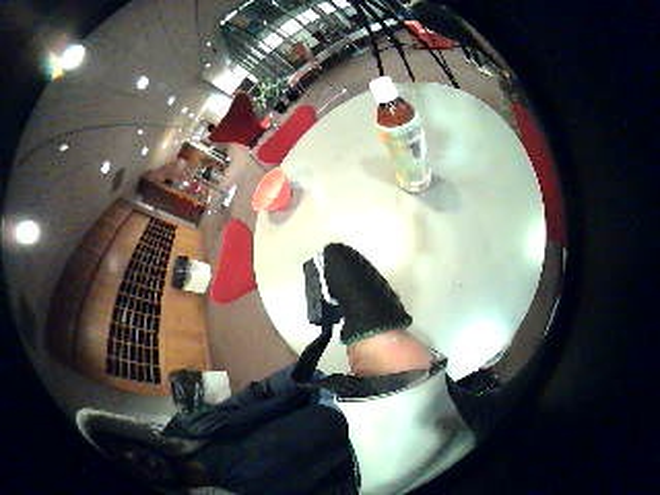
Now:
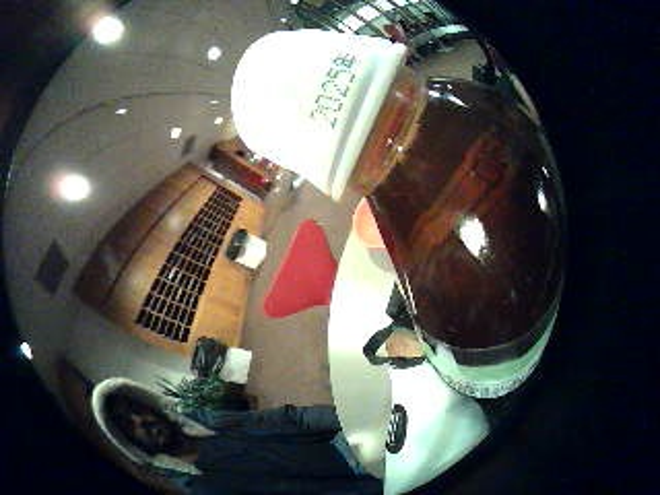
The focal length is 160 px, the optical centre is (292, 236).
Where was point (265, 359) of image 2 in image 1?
[240, 372]
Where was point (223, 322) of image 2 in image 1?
[190, 353]
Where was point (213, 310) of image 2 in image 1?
[176, 343]
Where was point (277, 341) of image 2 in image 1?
[244, 350]
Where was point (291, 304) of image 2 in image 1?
[236, 290]
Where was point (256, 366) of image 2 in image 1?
[233, 380]
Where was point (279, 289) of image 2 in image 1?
[223, 280]
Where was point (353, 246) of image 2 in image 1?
[262, 223]
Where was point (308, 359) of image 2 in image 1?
[276, 353]
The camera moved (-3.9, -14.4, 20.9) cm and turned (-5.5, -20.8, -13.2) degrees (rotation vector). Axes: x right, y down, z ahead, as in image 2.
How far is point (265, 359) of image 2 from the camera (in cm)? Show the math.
Match in image 1: (240, 372)
Lens distortion: too large to triangulate
Depth ~ 169.0 cm
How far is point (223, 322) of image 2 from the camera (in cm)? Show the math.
Match in image 1: (190, 353)
Lens distortion: too large to triangulate
Depth ~ 247.8 cm
